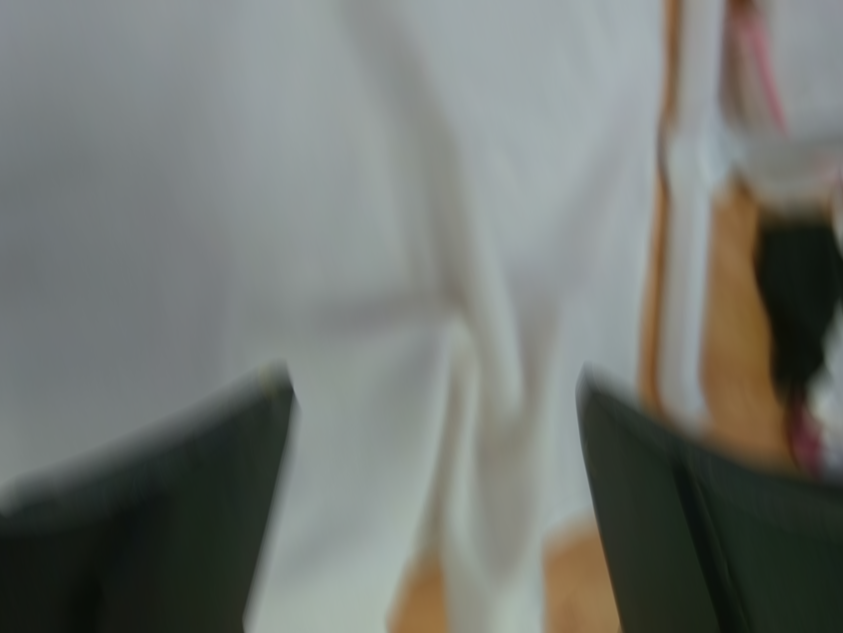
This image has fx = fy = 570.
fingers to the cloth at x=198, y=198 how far 10.6 centimetres
